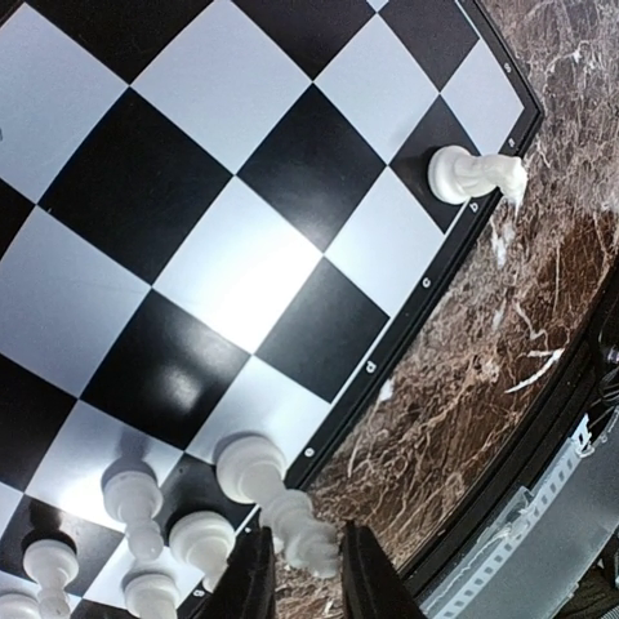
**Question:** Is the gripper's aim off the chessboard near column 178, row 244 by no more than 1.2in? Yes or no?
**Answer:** no

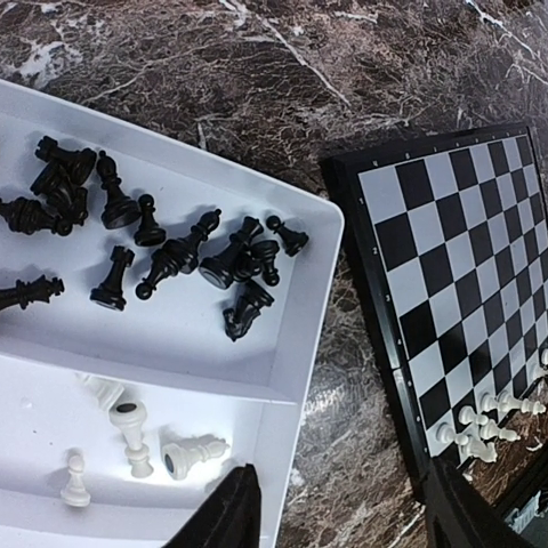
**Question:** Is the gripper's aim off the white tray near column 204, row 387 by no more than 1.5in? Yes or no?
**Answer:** no

